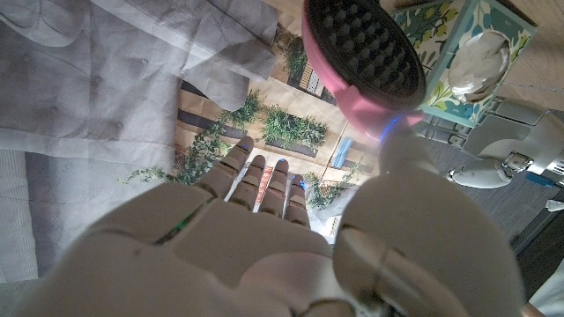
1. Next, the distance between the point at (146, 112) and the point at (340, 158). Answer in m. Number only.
0.66
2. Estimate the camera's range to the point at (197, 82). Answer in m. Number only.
0.53
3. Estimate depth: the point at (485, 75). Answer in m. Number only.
0.24
